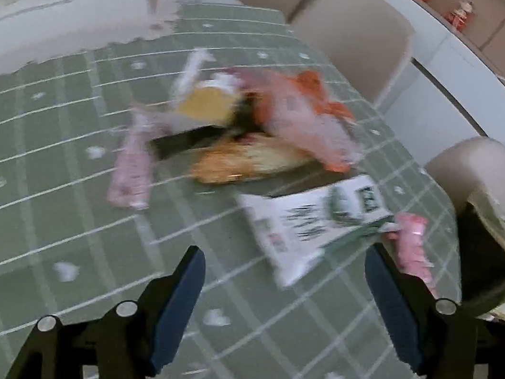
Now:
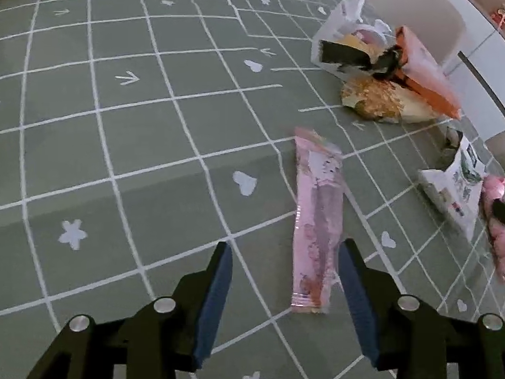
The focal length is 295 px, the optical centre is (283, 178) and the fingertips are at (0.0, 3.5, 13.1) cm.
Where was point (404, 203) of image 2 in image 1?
[253, 272]
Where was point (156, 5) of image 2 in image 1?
[28, 101]
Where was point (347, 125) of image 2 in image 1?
[191, 196]
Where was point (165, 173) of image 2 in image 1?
[11, 266]
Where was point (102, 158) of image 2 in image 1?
out of view
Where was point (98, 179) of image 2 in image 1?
out of view
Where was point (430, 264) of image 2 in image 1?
[280, 340]
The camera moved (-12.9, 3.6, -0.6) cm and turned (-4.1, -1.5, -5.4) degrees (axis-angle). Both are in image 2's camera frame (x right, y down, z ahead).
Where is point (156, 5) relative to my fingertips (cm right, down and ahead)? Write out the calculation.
Same point in image 1: (28, 101)
Lens distortion: too large to triangulate
Depth by eye ≈ 20.9 cm
Right of the camera ≈ -11.2 cm
Down from the camera ≈ -15.1 cm
Offset = (right, down, depth) - fingertips = (-11.2, -15.1, 20.9) - (0.0, 3.5, 13.1) = (-11.2, -18.6, 7.8) cm
Between the fingers? no
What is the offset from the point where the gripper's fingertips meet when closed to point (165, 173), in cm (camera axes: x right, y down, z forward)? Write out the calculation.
Same point in image 1: (11, 266)
Lens distortion: too large to triangulate
Depth by eye ≈ 14.7 cm
Right of the camera ≈ -6.3 cm
Down from the camera ≈ -0.2 cm
Offset = (right, down, depth) - fingertips = (-6.3, -0.2, 14.7) - (0.0, 3.5, 13.1) = (-6.3, -3.7, 1.6) cm
Between the fingers? no
